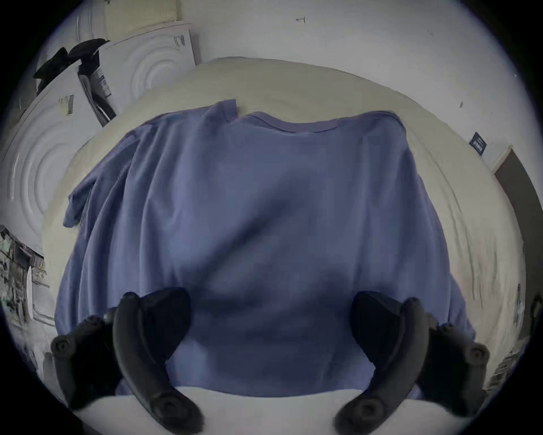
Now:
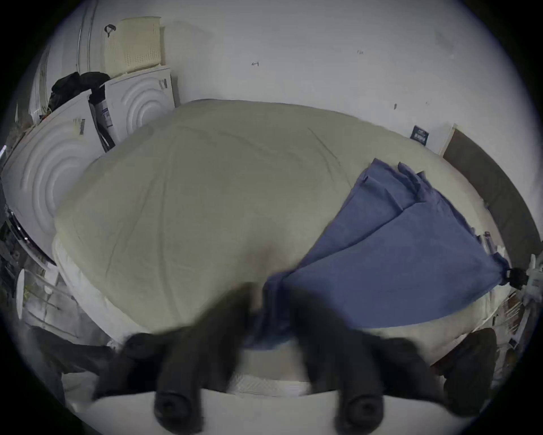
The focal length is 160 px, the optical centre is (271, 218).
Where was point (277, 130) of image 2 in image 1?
[359, 107]
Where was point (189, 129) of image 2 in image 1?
[208, 89]
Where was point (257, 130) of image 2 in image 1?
[327, 100]
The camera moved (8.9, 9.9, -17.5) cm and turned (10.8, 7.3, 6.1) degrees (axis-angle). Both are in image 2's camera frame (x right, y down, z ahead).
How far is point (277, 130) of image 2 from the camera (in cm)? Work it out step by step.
Same point in image 1: (359, 107)
Lens distortion: too large to triangulate
Estimated depth ≈ 43.7 cm
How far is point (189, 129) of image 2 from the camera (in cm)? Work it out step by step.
Same point in image 1: (208, 89)
Lens distortion: too large to triangulate
Estimated depth ≈ 44.1 cm
